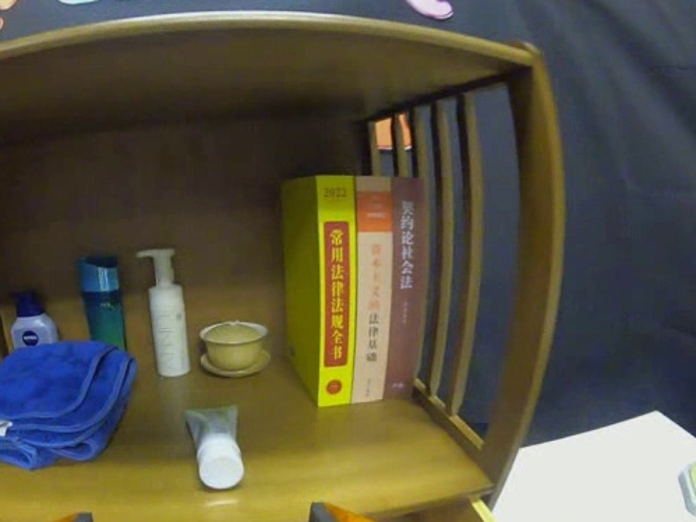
Input: I'd like the distance from the camera to the pump bottle at [168, 313]. In centimeters, please. Roughly is fine. Say it as you would aloud.
Output: fifty-two centimetres
Input: By how much does the camera's distance to the spot at [223, 101] exceed its distance to the folded blue towel at [42, 402]? In centimeters, please. Roughly is fine. Say it as you would aloud.
Output: ten centimetres
Input: So how far away from us is the countertop at [353, 455] in this picture? In centimeters, please. Roughly is fine. Say it as you would aloud.
Output: thirty-seven centimetres
Input: Tell me the distance from the viewpoint to the white tube at [215, 447]. In centimeters, please. Roughly is fine. Say it as you would aloud.
Output: thirty-two centimetres
Input: Figure out whether the little bowl at [235, 346] or the spot at [290, 415] is nearer the camera.
Output: the spot at [290, 415]
Input: Judging by depth only, is the spot at [409, 186] nearer to the viewer than the spot at [98, 466]? (Y/N)
Output: N
Input: what is distance of the spot at [62, 157] to the camera
In centimeters, please. Roughly is fine. Say it as you would aloud.
Output: forty-eight centimetres
Input: Need to know if the spot at [348, 80] is further from the camera than the spot at [52, 182]. (Y/N)
Output: N
